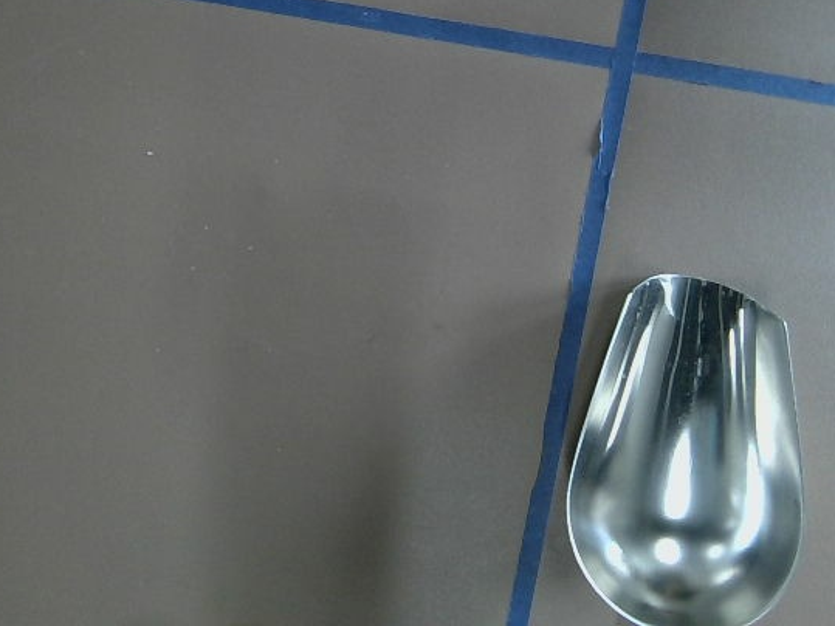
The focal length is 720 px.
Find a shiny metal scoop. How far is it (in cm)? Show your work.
Location: (683, 501)
Opposite edges: (578, 450), (798, 450)
Apparent size = 798 − 578 = 220 px
Real size ≈ 9.7 cm
Depth = focal length × real size ÷ apparent size = 720 × 9.7 ÷ 220 = 31.7 cm
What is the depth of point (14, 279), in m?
0.35
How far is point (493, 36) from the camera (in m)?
0.34
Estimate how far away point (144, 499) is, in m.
0.35
